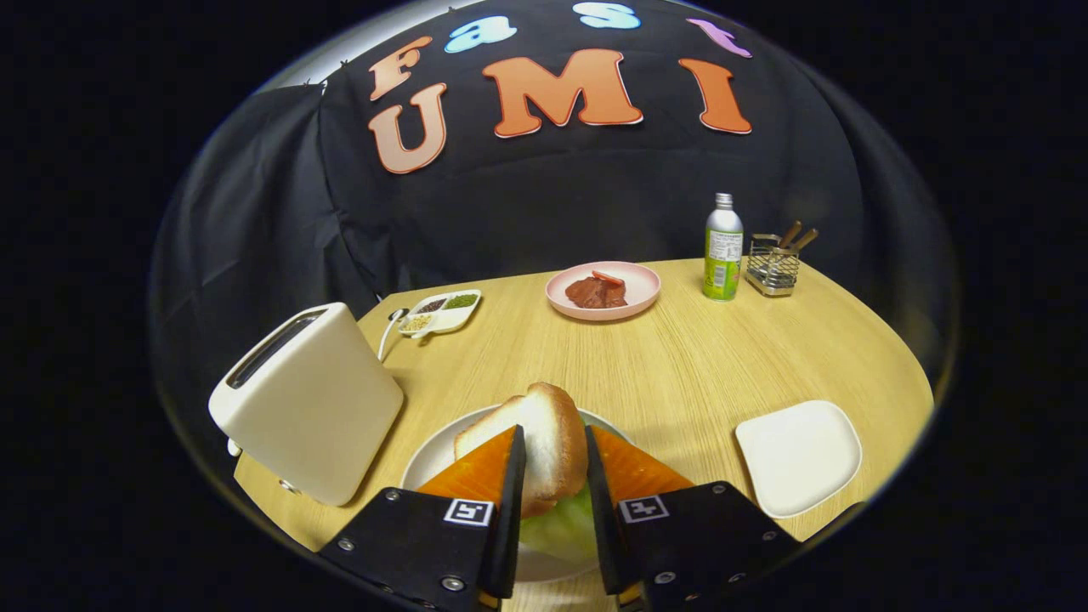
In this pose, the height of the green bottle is 197 mm.
